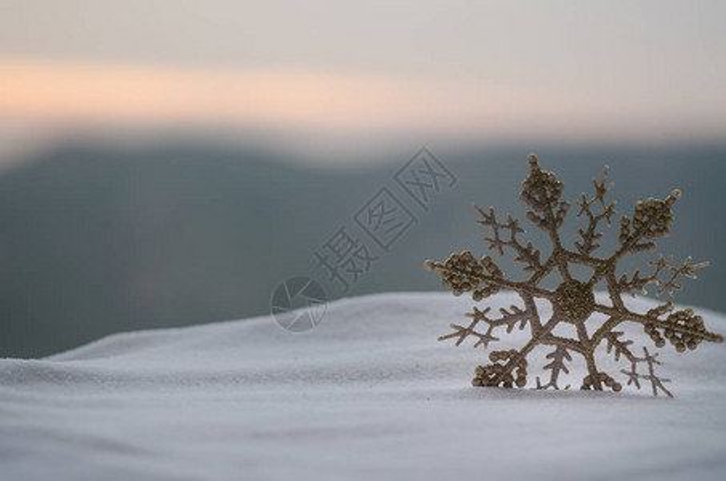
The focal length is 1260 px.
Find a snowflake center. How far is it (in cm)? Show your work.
Position in the image: (574, 300)
Opposite edges: (564, 319), (582, 282)
Apparent size = √((582 − 564)² + (319 − 282)²) = 41 px
Physical size ≈ 1.3 cm
Distance from the camera = focal length × physical size ÷ apparent size = 1260 × 1.3 ÷ 41 = 40.0 cm
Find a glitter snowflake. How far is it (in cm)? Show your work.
Position in the image: (572, 291)
Opposite edges: (425, 265), (720, 335)
Apparent size = √((720 − 425)² + (335 − 265)²) = 303 px
Physical size ≈ 10.0 cm
Distance from the camera = focal length × physical size ÷ apparent size = 1260 × 10.0 ÷ 303 = 41.6 cm
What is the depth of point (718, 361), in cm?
47.4
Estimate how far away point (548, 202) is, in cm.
41.5
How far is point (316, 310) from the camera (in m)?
0.561
